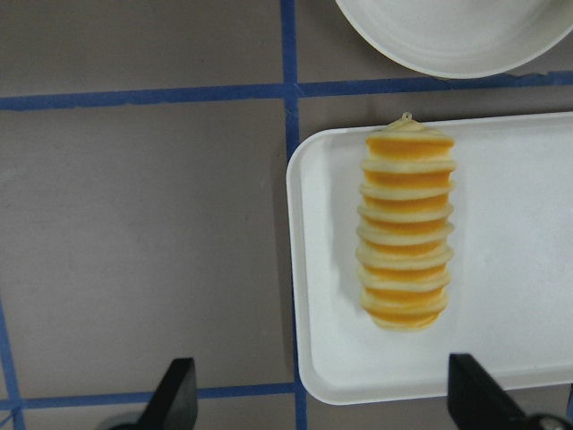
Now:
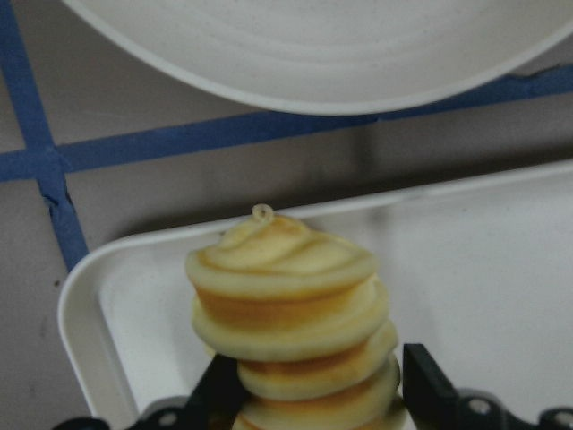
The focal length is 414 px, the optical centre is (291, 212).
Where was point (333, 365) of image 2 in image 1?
[434, 181]
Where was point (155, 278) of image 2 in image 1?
[332, 156]
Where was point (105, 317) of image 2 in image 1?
[302, 175]
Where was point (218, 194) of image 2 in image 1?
[371, 116]
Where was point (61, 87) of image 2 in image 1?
[308, 55]
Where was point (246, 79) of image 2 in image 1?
[408, 59]
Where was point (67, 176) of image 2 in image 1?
[300, 99]
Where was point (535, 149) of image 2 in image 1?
[519, 110]
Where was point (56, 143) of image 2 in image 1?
[298, 82]
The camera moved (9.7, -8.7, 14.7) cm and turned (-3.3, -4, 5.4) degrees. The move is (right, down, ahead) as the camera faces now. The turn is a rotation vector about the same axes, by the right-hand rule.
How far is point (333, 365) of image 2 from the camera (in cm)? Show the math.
Match in image 1: (434, 181)
Lens distortion: small
Without the rotation = (434, 181) rotated by (3.3, 4, -5.4) degrees = (463, 141)
Shift in y = 141 - 365 = -224 px
Pixels from centre = 141 - 212 = -71 px
Depth = (focal length * move down - pixels from centre * move ahead) / shift = (414 * (-8.7) - (-71) * 14.7) / (-224) = (-3601.8 - (-1043.7)) / (-224) = -2558.1 / (-224) = 11.4 cm
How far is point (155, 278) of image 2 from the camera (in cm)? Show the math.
Match in image 1: (332, 156)
Lens distortion: small
Without the rotation = (332, 156) rotated by (3.3, 4, -5.4) degrees = (355, 126)
Shift in x = 355 - 155 = 200 px
Pixels from centre = 355 - 291 = 64 px
Depth = (focal length * move right - pixels from centre * move ahead) / shift = (414 * 9.7 - 64 * 14.7) / 200 = (4015.8 - 940.8) / 200 = 3075 / 200 = 15.4 cm
